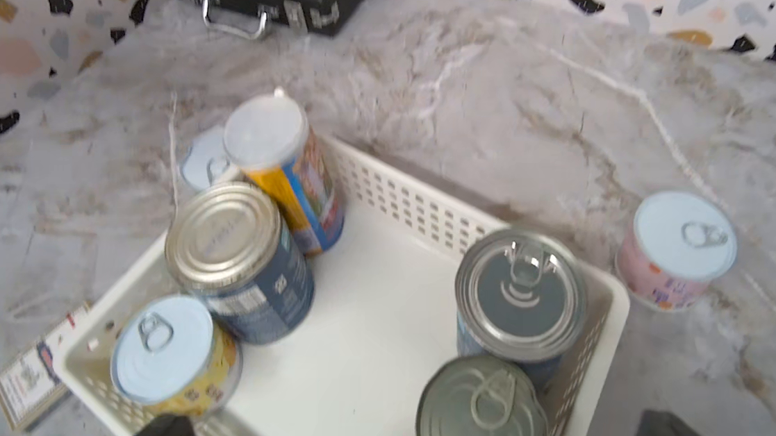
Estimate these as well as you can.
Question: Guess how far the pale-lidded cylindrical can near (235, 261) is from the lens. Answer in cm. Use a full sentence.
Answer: The distance between the lens and the pale-lidded cylindrical can near (235, 261) is 33.1 cm.

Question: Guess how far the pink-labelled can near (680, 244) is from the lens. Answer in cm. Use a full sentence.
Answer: The distance between the lens and the pink-labelled can near (680, 244) is 36.8 cm.

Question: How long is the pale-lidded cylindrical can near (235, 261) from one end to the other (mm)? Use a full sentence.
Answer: The length of the pale-lidded cylindrical can near (235, 261) is about 132 mm.

